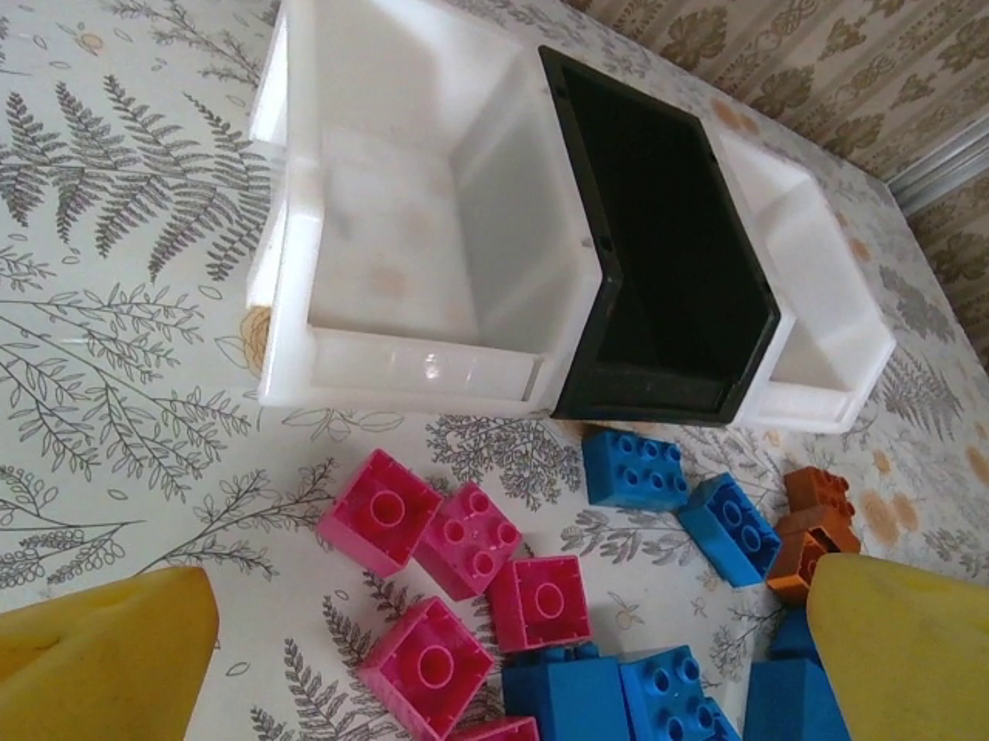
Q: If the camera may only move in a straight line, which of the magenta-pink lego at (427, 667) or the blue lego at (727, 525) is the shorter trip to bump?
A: The magenta-pink lego
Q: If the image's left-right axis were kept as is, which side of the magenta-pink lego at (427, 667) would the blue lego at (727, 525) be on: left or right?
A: Right
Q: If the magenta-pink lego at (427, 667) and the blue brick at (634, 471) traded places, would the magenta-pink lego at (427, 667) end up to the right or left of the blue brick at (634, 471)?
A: Right
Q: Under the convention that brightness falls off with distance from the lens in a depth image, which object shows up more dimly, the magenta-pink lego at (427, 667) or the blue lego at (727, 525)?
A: The blue lego
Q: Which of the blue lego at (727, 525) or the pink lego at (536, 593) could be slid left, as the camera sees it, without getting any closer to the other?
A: The pink lego
